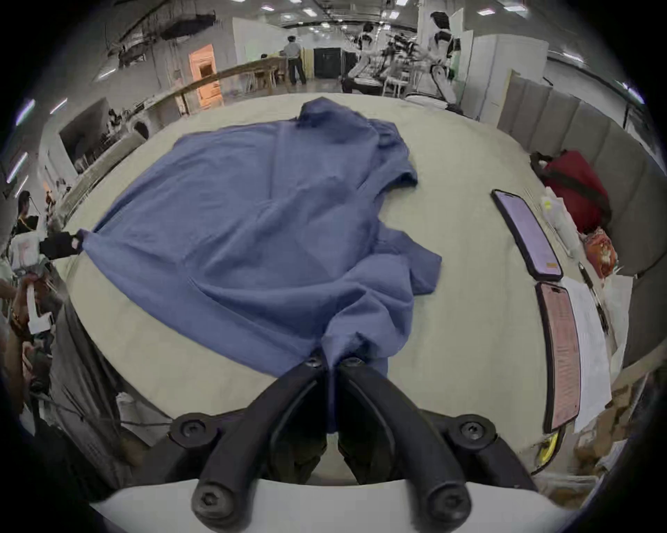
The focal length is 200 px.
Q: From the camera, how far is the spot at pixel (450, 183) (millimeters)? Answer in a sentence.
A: The distance from the camera to the spot at pixel (450, 183) is 235 millimeters.
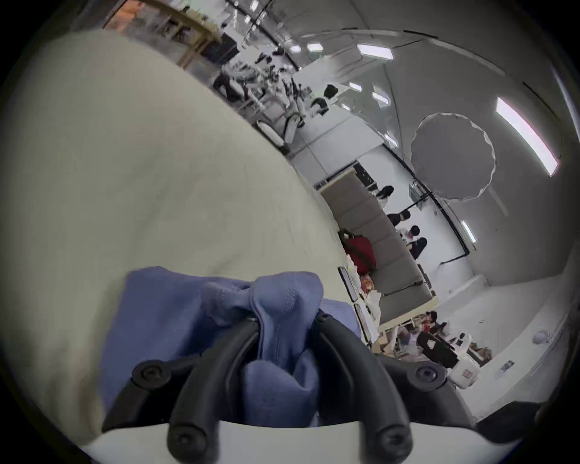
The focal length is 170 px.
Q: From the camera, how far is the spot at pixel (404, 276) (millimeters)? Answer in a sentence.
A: The distance from the camera to the spot at pixel (404, 276) is 844 millimeters.
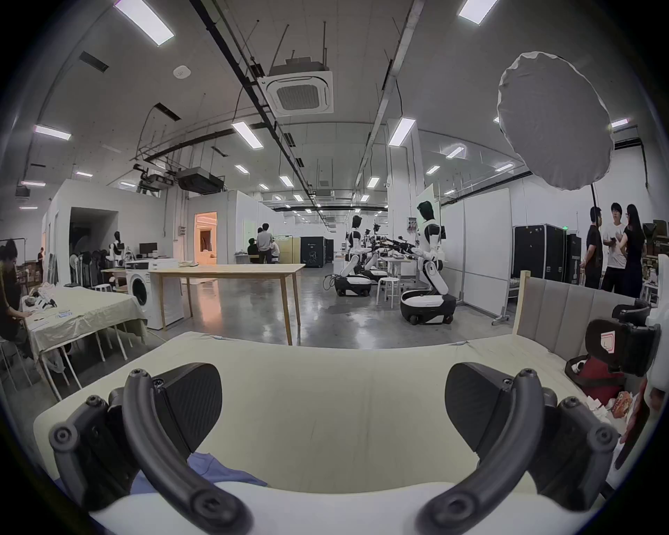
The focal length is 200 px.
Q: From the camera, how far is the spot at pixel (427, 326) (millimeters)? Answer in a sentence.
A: The distance from the camera to the spot at pixel (427, 326) is 2195 millimeters.
